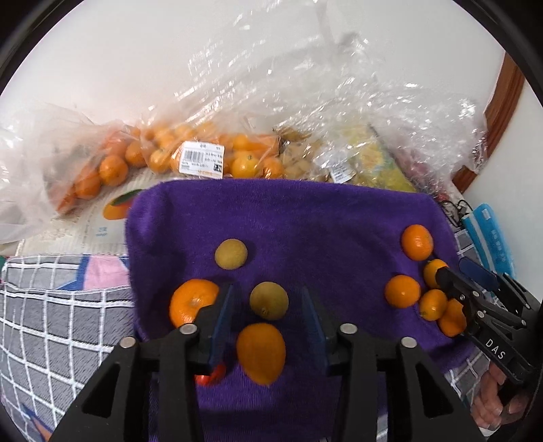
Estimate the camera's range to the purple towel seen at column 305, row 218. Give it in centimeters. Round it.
Its depth is about 20 centimeters.
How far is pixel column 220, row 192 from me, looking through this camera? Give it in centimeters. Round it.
18 centimeters or so.
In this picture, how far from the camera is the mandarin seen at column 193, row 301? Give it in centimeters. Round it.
Depth: 12 centimeters.
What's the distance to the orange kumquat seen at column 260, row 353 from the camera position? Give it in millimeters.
Roughly 113 millimeters.
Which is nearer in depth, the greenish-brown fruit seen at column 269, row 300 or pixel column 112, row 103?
That's the greenish-brown fruit seen at column 269, row 300.
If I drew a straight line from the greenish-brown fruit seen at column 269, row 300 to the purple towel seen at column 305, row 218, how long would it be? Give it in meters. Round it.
About 0.10 meters.
